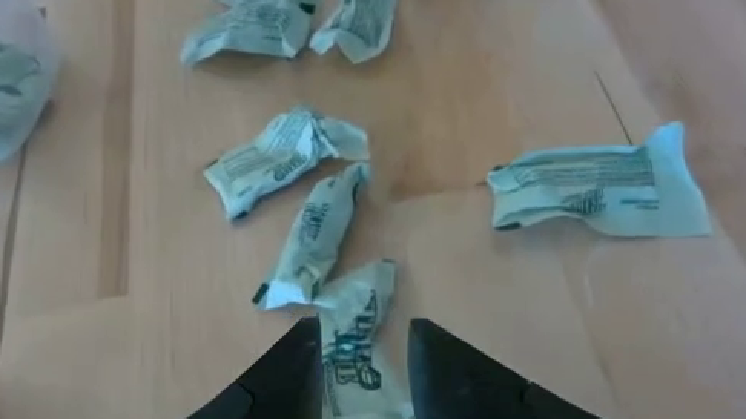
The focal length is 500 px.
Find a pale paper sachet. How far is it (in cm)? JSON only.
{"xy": [620, 188], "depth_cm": 13.7}
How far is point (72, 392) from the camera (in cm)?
13.9
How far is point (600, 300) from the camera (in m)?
0.130
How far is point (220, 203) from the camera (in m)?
0.159
